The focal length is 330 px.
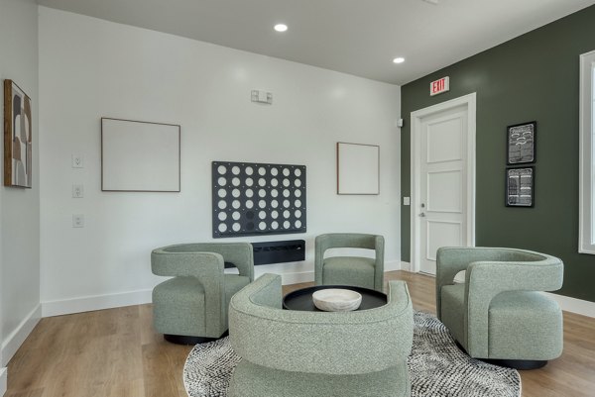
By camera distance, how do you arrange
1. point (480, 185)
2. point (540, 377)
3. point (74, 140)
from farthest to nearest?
point (480, 185)
point (74, 140)
point (540, 377)

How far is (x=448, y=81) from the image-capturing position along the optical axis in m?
4.35

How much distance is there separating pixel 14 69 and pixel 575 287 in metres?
5.10

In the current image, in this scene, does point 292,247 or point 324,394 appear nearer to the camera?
point 324,394

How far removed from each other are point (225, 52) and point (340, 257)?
106 inches

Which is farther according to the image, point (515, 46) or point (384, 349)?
point (515, 46)

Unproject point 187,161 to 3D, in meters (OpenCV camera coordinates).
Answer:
(-1.20, -0.40, 3.65)

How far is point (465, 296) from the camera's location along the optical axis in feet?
6.90

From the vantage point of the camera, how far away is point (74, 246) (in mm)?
3176

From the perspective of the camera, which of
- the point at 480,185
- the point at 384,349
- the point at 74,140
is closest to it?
the point at 384,349

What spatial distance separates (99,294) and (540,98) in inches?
191

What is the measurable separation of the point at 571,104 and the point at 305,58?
9.26ft

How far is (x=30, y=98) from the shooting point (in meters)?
2.80

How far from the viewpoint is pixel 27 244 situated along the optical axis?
2.69m

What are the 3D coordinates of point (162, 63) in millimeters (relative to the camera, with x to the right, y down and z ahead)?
(-1433, -1428, 3529)

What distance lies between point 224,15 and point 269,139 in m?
1.42

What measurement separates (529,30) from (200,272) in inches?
157

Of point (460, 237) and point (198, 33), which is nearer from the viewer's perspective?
point (198, 33)

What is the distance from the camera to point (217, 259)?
7.95ft

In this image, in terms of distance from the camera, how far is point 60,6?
3061 mm

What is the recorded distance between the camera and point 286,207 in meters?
4.15

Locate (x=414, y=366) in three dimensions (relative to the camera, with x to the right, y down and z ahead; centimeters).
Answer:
(74, 106, 210)

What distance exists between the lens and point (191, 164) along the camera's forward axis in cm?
367
